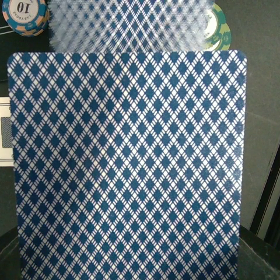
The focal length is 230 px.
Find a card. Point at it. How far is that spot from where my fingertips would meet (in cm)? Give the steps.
Where the fingertips would meet: pixel (128, 221), depth ≈ 9.6 cm
Card: pixel (126, 169), depth ≈ 6.3 cm
Ahead = object depth − fingertip depth = 6.3 − 9.6 = -3.3 cm
Right of the fingertips ≈ -0.1 cm
Down from the fingertips ≈ -2.6 cm
Straight-line distance = √(ahead² + right² + down²) = √((-3.3)² + (-0.1)² + (-2.6)²) = 4.2 cm
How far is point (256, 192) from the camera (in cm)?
21.8
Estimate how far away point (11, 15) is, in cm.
20.6
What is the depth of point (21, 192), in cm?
6.3
